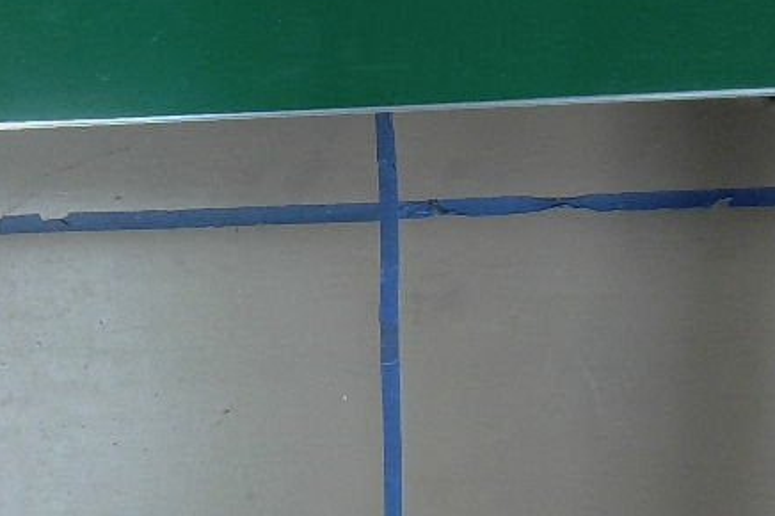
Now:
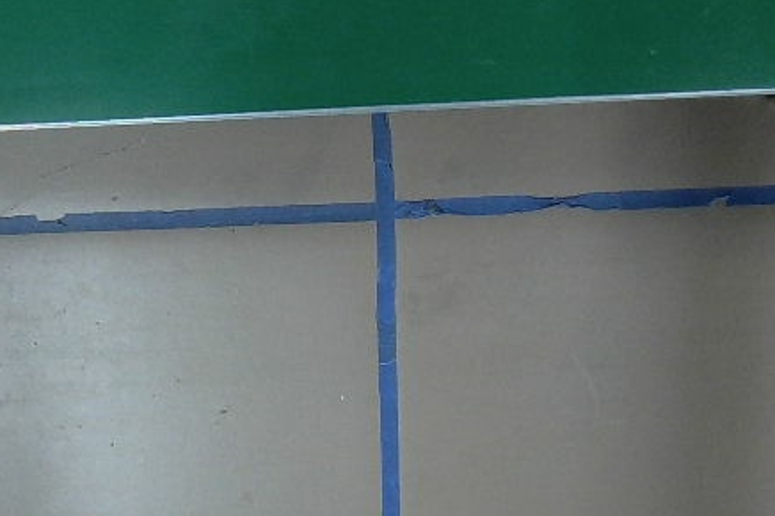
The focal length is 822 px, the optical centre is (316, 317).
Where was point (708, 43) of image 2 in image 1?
[712, 45]
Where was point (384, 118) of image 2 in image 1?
[388, 118]
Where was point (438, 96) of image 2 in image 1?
[442, 97]
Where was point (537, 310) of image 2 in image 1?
[540, 311]
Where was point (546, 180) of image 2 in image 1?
[549, 181]
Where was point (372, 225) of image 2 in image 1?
[375, 225]
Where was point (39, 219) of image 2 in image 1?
[43, 218]
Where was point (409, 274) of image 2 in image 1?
[412, 275]
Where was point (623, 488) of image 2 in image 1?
[624, 489]
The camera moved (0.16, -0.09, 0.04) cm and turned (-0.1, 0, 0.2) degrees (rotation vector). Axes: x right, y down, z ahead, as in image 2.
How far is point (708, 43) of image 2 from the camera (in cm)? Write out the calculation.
Same point in image 1: (712, 45)
Lens distortion: small
Corrected for the turn = (712, 45) rotated by (0.1, 0, -0.2) degrees = (711, 42)
Parallax in x = 711 - 708 = 3 px, too small to triangulate
Depth ~ 36.4 cm
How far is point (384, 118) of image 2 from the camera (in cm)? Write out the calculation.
Same point in image 1: (388, 118)
Lens distortion: small
Corrected for the turn = (388, 118) rotated by (0.1, 0, -0.2) degrees = (387, 116)
Parallax in x = 387 - 384 = 3 px, too small to triangulate
Depth ~ 44.3 cm
